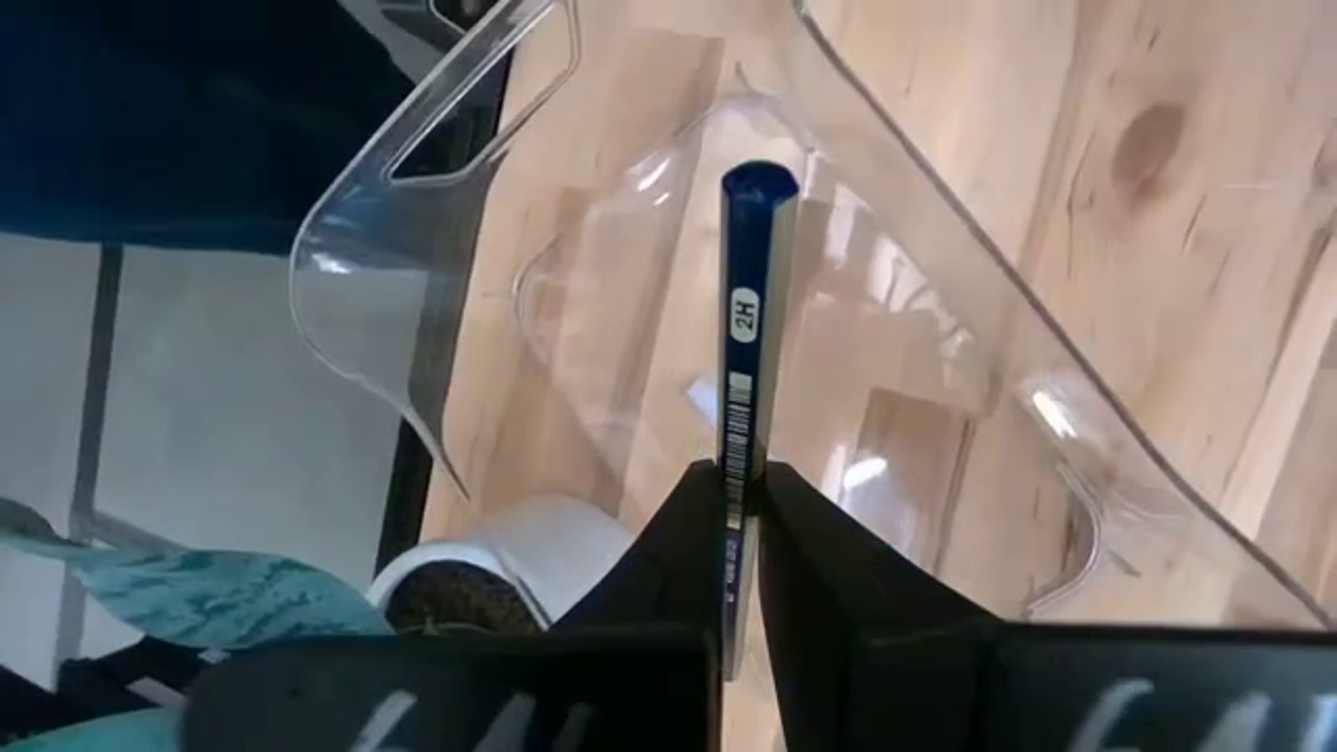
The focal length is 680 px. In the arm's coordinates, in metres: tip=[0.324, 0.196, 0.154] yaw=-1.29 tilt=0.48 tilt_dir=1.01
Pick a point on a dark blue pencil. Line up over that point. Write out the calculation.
Dark blue pencil: pixel (738, 358)
Spot straight below the gripper: (846, 421)
Error right in the image: about 0.006 m, ignoring height (the point only appears left of the landing spot because of the viewpoint)
Error up in the image: about 0.021 m
Image right, in the arm's axes = (cos(yaw), sin(yaw)) = (cos(-1.29), sin(-1.29)) = (0.277, -0.961)
Image up, in the arm's axes = (-sin(yaw), cos(yaw)) = (0.961, 0.277)
Move = error right * image right + error up * image up = 0.006 * (0.277, -0.961) + 0.021 * (0.961, 0.277) = (0.022, 0.000) m
Target = tip + move = (0.324, 0.196) + (0.022, 0.000) = (0.346, 0.196) m
Length of the move = sqrt(0.022^2 + 0.000^2) = 0.022 m
Lined up to begin with (within 0.02 m)? 0.022 >= 0.02, so no
